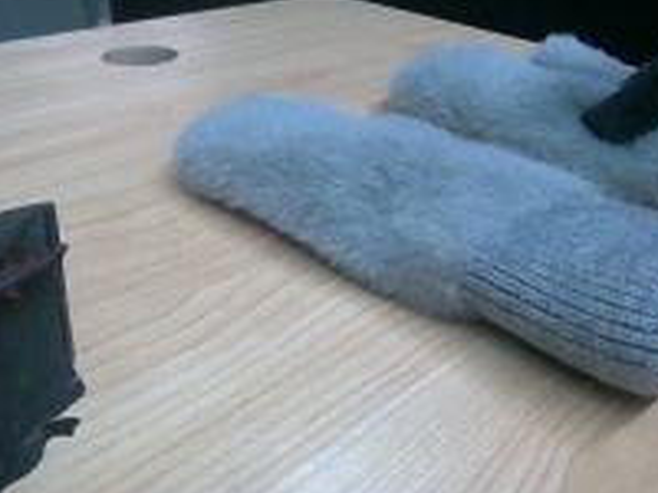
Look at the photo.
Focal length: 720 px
depth to the point at (100,307) = 22.8 cm.
depth to the point at (60,202) = 28.9 cm.
depth to the point at (294,34) = 53.8 cm.
